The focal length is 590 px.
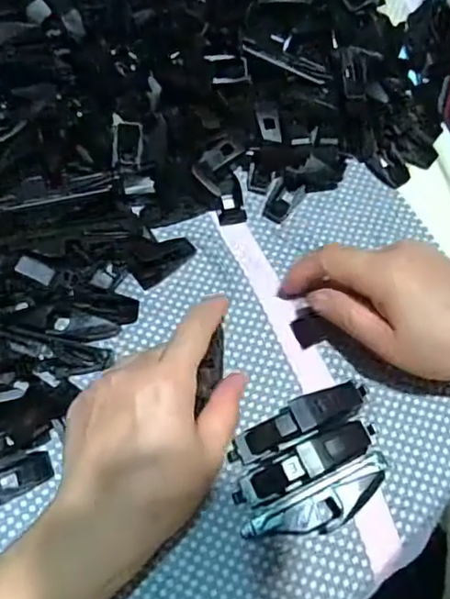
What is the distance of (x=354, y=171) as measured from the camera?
399 millimetres

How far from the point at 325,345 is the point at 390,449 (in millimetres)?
68

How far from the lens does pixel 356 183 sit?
39.7 cm

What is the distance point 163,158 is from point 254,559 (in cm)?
24.3

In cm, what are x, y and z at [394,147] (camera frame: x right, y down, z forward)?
(11.8, -10.6, 39.7)

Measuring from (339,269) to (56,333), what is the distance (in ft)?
0.544

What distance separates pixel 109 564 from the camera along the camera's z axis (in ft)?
0.862

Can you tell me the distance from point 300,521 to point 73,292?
18.0 centimetres

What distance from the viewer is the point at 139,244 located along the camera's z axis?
0.374 metres

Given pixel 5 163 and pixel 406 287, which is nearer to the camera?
pixel 406 287

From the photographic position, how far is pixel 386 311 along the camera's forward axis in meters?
0.300

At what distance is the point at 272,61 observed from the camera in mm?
403

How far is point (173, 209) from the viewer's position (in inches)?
15.22

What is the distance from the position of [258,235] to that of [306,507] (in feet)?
0.553

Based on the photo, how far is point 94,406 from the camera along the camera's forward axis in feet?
0.930

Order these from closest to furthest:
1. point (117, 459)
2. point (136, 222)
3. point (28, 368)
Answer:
1. point (117, 459)
2. point (28, 368)
3. point (136, 222)

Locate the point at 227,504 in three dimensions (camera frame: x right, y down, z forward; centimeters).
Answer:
(0.2, 10.6, 31.3)

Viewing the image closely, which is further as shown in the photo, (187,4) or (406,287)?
(187,4)

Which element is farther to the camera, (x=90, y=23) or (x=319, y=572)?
(x=90, y=23)

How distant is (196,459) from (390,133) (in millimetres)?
257

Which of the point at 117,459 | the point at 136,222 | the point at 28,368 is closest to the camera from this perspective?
the point at 117,459

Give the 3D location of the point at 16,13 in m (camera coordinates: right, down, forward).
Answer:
(-0.139, -0.191, 0.389)

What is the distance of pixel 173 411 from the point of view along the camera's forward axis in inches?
10.98
